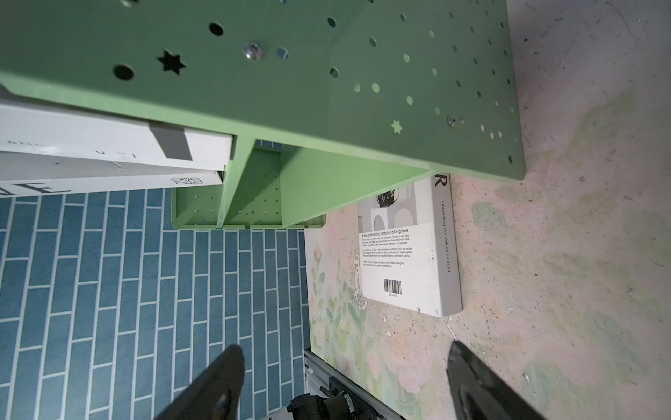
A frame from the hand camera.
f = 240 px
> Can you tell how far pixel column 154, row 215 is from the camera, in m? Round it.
Measured from the camera, pixel column 154, row 215 is 0.69 m away.
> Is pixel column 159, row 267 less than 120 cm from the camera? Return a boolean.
true
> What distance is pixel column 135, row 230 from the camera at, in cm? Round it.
The camera is separated from pixel column 135, row 230 by 66 cm.
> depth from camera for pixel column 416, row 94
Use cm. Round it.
The distance from the camera to pixel column 416, row 94 is 17 cm.
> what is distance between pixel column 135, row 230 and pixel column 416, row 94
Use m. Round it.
The direct distance between pixel column 135, row 230 and pixel column 416, row 94 works out to 0.80 m.
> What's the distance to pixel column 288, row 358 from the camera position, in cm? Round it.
Pixel column 288, row 358 lies at roughly 79 cm from the camera.
